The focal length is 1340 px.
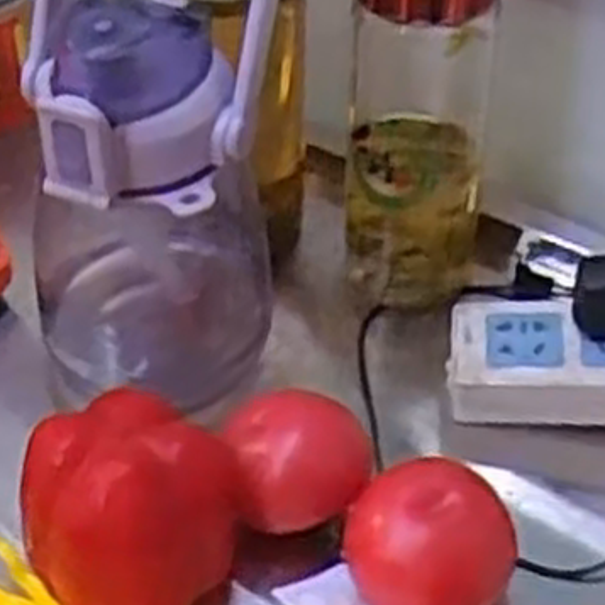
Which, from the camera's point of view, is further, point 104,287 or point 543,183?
point 543,183

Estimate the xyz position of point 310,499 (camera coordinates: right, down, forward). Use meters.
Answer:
(0.004, 0.085, 0.576)

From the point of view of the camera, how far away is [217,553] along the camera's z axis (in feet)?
1.81

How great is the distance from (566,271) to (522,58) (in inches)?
4.64

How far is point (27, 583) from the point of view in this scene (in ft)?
1.84

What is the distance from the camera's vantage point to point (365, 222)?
2.303 feet

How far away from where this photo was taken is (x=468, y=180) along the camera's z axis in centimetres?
70.0

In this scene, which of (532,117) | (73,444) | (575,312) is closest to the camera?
(73,444)

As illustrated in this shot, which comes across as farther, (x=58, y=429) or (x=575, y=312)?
(x=575, y=312)

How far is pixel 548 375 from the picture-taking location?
0.63 meters

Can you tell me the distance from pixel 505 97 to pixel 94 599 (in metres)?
0.36

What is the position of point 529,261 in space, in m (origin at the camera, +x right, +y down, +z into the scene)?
(0.123, -0.022, 0.744)

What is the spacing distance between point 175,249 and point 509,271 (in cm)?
19.5

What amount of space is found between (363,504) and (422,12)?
217 mm

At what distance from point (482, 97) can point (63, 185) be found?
0.904ft

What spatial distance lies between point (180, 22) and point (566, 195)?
288mm

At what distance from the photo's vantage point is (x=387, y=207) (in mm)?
676

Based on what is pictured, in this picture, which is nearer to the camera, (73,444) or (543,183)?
(73,444)

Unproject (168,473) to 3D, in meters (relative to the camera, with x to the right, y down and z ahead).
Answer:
(-0.054, 0.069, 0.531)

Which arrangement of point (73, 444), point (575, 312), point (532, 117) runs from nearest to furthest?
point (73, 444), point (575, 312), point (532, 117)

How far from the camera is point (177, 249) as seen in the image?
0.67 metres

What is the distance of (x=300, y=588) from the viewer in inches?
22.63

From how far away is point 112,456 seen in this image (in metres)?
0.53
